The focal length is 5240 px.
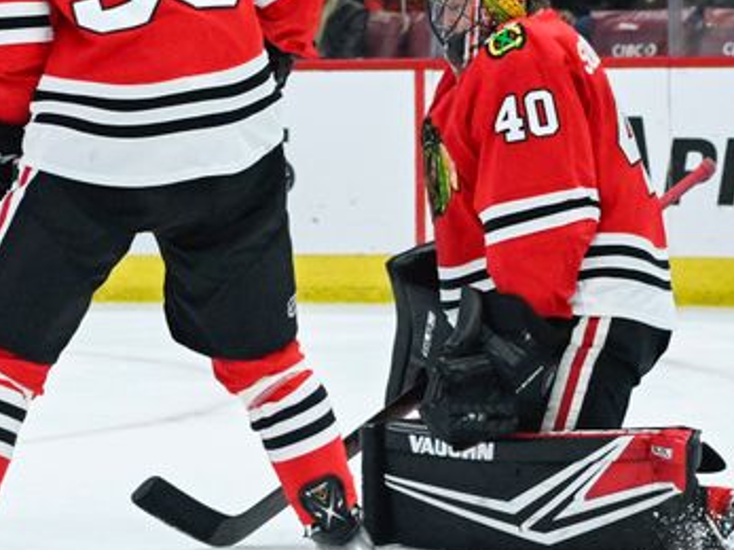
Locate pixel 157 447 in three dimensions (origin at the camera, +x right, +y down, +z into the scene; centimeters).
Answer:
(-43, 35, 1069)

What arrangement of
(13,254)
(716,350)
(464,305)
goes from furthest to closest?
1. (716,350)
2. (464,305)
3. (13,254)

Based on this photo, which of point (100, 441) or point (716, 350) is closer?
point (100, 441)

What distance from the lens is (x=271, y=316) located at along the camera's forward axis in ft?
22.4

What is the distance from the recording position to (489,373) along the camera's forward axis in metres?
7.85

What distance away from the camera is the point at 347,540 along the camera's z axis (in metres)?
6.84

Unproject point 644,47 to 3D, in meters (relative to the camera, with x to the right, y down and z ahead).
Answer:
(0.86, -0.71, 16.34)

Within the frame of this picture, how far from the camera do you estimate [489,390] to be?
25.9ft

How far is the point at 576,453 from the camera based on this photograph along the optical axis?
25.7 feet

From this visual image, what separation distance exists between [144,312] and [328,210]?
78cm

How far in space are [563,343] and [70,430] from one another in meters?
3.35

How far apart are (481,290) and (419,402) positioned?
0.92ft

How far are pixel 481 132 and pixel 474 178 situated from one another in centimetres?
19

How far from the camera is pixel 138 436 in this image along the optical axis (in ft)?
36.1

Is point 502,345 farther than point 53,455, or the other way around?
point 53,455

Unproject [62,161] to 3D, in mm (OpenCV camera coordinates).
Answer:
(-387, -144, 6648)

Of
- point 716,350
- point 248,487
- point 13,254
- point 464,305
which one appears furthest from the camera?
point 716,350

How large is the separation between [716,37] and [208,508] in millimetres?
8005

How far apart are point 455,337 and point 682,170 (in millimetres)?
8409

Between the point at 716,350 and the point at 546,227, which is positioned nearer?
the point at 546,227

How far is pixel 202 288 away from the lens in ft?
22.4

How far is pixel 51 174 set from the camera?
263 inches

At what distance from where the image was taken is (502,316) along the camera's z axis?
7.88 metres
